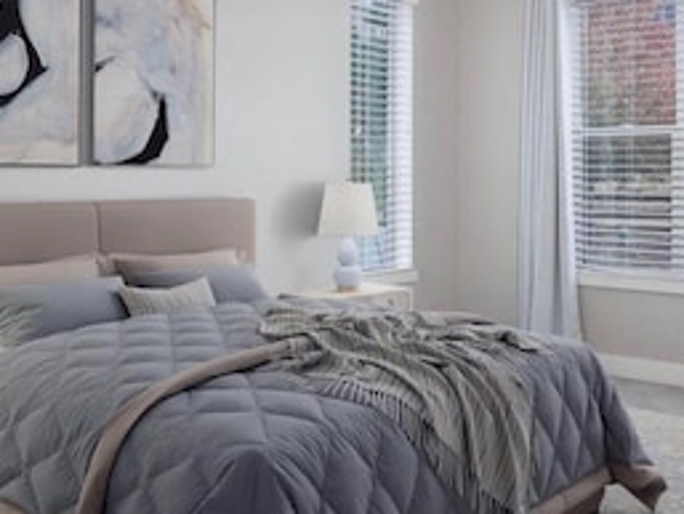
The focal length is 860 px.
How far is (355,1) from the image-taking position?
5.25 m

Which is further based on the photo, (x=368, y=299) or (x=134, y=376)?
(x=368, y=299)

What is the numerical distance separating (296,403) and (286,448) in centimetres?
23

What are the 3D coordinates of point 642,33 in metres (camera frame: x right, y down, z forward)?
(1.87, -1.39, 5.02)

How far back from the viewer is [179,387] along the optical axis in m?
2.37

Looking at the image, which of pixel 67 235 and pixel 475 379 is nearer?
pixel 475 379

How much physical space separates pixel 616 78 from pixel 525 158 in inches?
30.2

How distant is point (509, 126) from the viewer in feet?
18.7

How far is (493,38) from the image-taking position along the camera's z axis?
5708 millimetres

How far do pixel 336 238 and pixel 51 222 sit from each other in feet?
6.01

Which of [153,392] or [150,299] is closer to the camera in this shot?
[153,392]

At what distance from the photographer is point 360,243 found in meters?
5.49

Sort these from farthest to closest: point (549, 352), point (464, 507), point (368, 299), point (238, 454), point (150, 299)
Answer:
point (368, 299) → point (150, 299) → point (549, 352) → point (464, 507) → point (238, 454)

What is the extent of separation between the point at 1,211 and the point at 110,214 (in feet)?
1.60

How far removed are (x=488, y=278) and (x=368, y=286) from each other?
3.82 ft

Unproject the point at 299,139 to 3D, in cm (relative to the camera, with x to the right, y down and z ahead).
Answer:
(-23, -68, 495)

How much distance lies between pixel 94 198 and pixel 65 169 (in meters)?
0.20

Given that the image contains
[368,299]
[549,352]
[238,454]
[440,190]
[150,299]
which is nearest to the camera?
[238,454]

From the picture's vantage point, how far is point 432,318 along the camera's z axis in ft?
10.6

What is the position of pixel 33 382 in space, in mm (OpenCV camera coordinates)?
(-875, 348, 2650)

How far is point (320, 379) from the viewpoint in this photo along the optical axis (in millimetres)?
2457

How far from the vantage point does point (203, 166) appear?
4515 mm

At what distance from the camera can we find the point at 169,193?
439cm
